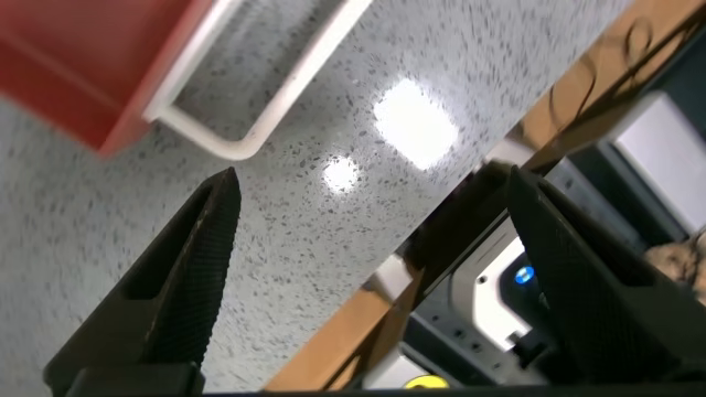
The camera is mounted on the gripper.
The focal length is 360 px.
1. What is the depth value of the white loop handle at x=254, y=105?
0.21 m
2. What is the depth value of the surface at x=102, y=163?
0.21 m
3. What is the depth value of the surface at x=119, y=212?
0.22 m
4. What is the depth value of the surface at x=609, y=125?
0.30 m
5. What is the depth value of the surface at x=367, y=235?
0.26 m
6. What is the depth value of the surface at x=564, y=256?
0.09 m
